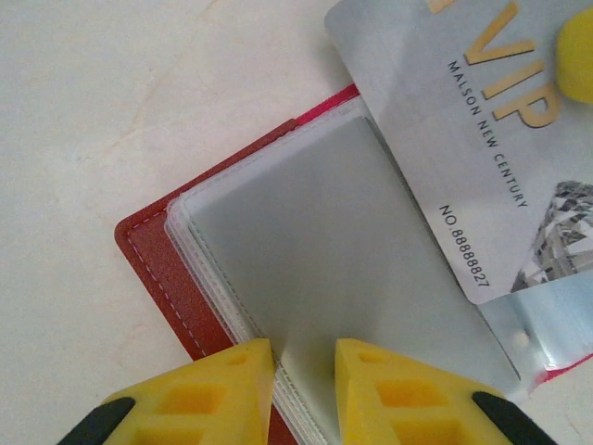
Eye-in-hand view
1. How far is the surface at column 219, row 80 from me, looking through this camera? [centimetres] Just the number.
10.1
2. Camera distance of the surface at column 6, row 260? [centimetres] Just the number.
9.9
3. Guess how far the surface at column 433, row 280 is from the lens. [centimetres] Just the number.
9.4
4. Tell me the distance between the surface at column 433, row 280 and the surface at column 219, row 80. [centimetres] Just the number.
7.9
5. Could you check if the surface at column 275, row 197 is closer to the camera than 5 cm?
No
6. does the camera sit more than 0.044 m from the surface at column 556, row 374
Yes
